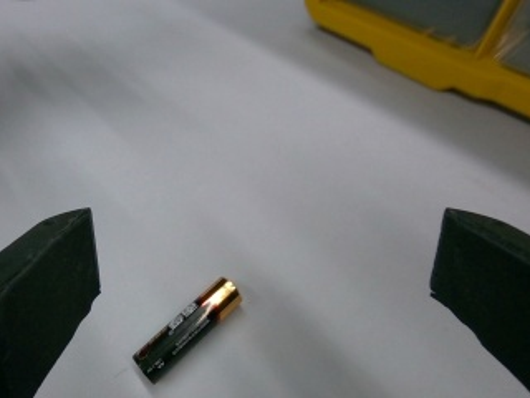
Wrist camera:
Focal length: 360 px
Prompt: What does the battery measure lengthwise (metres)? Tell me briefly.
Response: 0.048 metres or so.

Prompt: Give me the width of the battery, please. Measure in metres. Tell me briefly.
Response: Around 0.011 metres, I'd say.

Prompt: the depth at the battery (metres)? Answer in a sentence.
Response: That's 0.143 metres.

